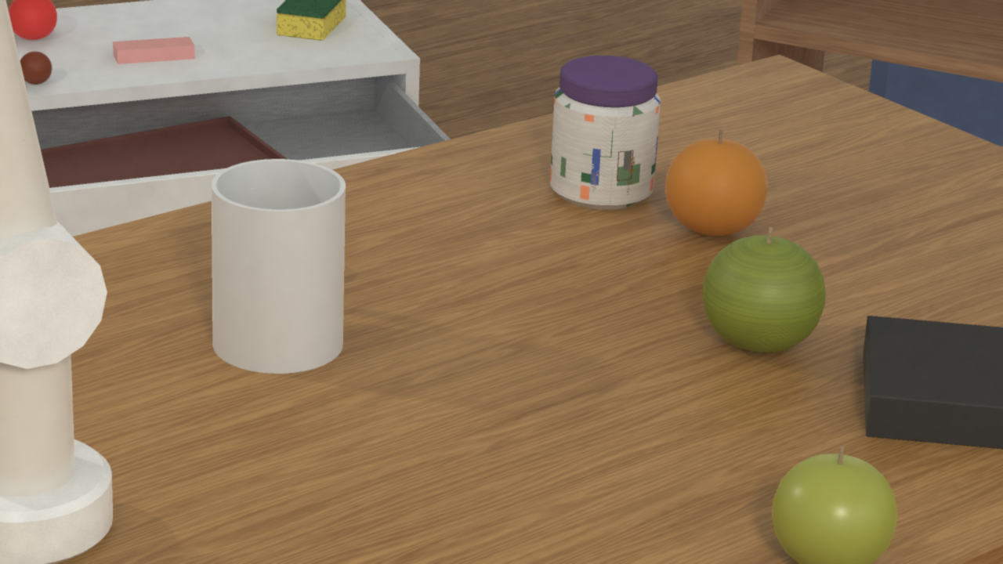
Input: Report the longest visible dimension of the jar @ [605, 132]. (Unit: m) Round it. Leave out the unit.
Output: 0.1
Input: Can you tell how far the jar @ [605, 132] is from the camera (m)? Round it. Leave out the unit.
Output: 1.8
Input: What's the distance from my viewpoint to the mug @ [277, 265] (m)? Round it. Leave out the unit.
Output: 1.5
